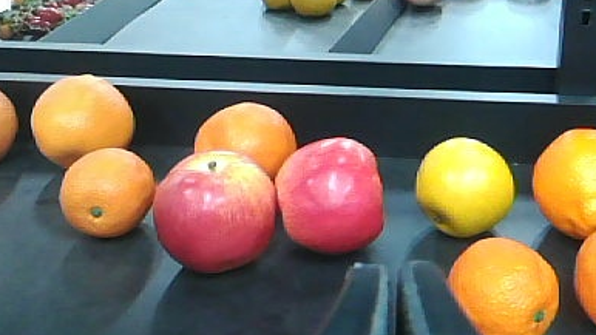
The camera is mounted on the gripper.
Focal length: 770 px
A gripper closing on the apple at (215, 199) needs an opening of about 9.1 centimeters.
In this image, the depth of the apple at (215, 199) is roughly 56.9 centimeters.
